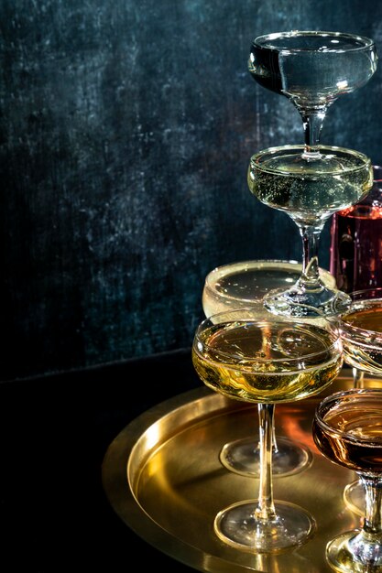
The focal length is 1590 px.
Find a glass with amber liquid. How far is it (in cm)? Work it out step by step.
Pixel: (266, 383)
Edge pixels: (260, 304), (264, 551)
Apparent span = sqrt((264 - 260)^2 + (551 - 304)^2) = 247 px
Physical span: about 15.5 cm
Distance from the camera = focal length * physical span / apparent span = 1590 * 15.5 / 247 = 99.8 cm
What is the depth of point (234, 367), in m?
0.948
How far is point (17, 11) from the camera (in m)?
1.349
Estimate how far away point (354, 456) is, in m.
0.923
